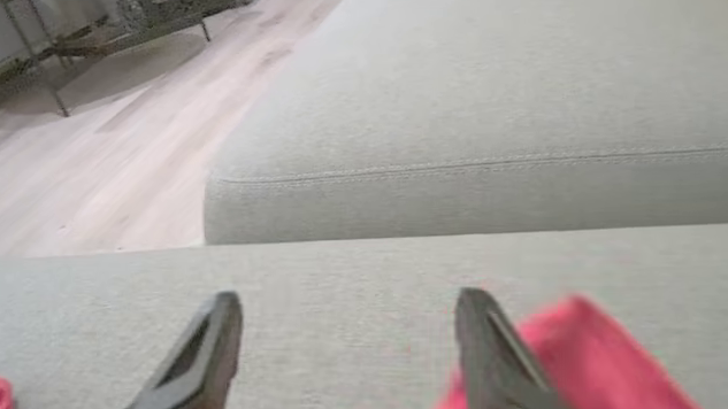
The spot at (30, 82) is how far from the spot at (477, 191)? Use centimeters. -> approximately 272.4 cm
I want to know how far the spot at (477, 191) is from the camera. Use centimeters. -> approximately 45.5 cm
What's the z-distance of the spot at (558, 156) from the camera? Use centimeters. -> approximately 43.7 cm
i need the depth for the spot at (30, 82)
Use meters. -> approximately 2.577 m
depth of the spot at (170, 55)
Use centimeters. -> approximately 240.3 cm
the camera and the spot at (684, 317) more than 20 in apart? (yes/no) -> no
